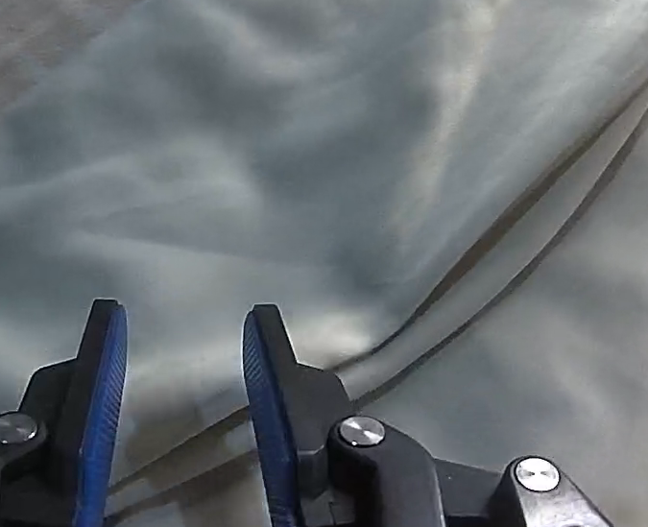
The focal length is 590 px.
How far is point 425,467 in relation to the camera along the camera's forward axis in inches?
3.03

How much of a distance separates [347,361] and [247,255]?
0.038 m

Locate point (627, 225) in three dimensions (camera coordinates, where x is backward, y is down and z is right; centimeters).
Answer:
(-16.3, -0.7, 9.3)

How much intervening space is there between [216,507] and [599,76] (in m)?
0.164

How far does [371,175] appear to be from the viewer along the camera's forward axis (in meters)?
0.160

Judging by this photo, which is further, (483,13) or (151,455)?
(483,13)

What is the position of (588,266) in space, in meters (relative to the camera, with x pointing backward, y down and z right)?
(-0.161, 0.004, 0.077)

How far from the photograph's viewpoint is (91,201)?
6.34 inches

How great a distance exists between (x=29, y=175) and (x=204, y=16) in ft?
0.269

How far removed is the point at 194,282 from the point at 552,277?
0.100 metres

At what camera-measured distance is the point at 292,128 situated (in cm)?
17.0

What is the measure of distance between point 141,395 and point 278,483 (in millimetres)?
65

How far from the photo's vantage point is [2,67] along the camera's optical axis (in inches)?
9.92

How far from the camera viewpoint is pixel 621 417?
0.143 meters

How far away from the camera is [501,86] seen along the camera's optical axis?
0.169 meters

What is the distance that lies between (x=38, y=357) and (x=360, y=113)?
111 millimetres

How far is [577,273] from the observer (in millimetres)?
161

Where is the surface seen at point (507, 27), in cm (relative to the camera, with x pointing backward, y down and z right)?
(-18.2, -7.4, 6.5)

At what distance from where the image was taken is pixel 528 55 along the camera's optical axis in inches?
6.88
